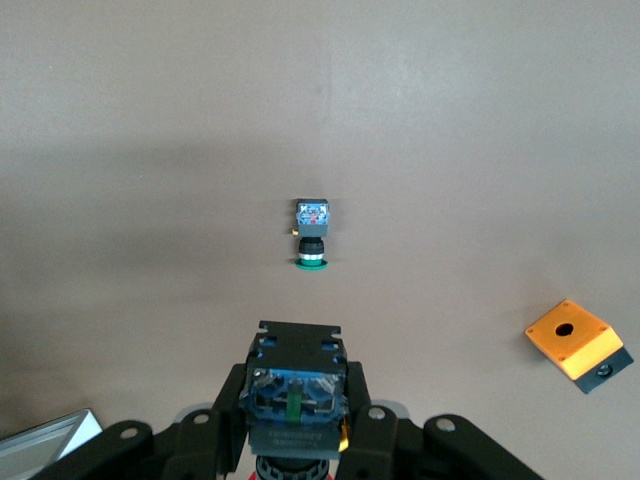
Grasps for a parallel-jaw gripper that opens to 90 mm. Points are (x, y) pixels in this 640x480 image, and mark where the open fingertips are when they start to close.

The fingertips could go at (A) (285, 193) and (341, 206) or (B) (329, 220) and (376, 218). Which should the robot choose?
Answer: A

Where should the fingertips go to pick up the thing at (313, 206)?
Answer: [[287, 215], [336, 215]]

